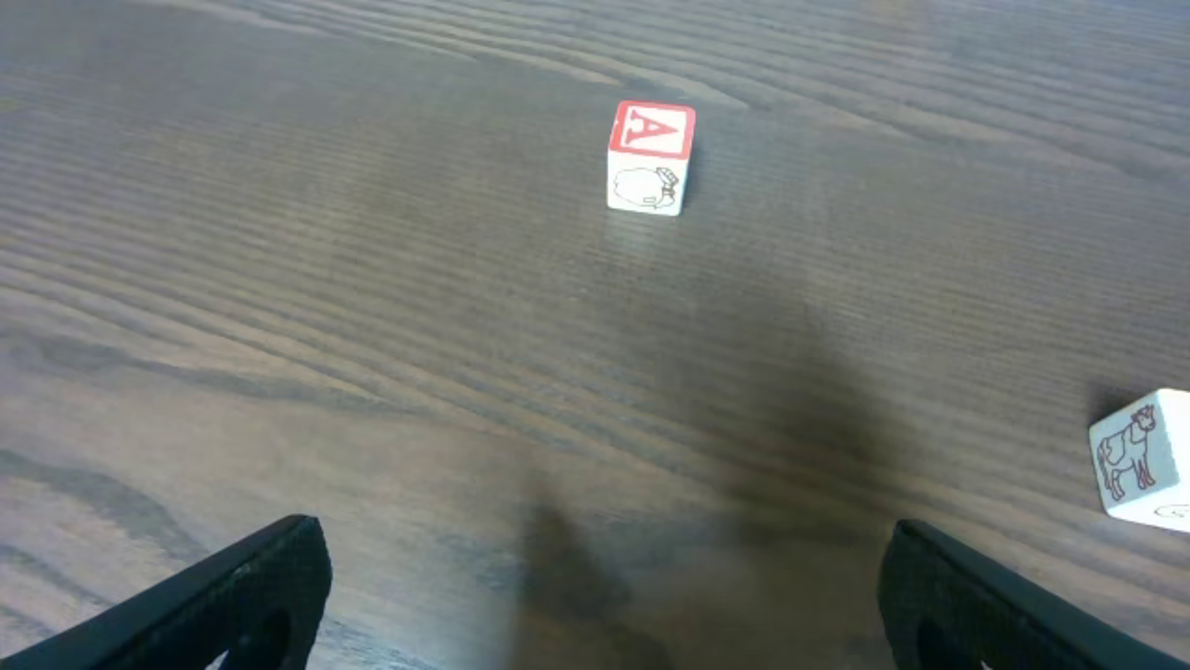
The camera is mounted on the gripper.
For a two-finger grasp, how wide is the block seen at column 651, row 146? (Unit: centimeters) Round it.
3
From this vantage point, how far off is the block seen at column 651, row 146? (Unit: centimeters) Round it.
22
